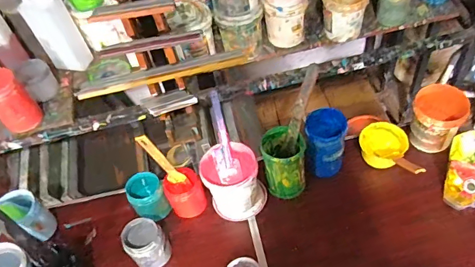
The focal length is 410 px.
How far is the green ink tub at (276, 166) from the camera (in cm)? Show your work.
Edges: (283, 125), (283, 199)
Real span ≈ 17.3 cm
Span in pixels = 199 - 125 = 74 px
Depth = focal length * real span / span in pixels = 410 * 17.3 / 74 = 95.9 cm
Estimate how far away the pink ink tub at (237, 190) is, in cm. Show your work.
Edges: (218, 143), (244, 220)
Real span ≈ 18.9 cm
Span in pixels = sqrt((244 - 218)^2 + (220 - 143)^2) = 81 px
Depth = focal length * real span / span in pixels = 410 * 18.9 / 81 = 95.7 cm
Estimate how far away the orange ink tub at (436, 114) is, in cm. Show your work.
Edges: (439, 83), (439, 152)
Real span ≈ 17.3 cm
Span in pixels = 152 - 83 = 69 px
Depth = focal length * real span / span in pixels = 410 * 17.3 / 69 = 102.8 cm
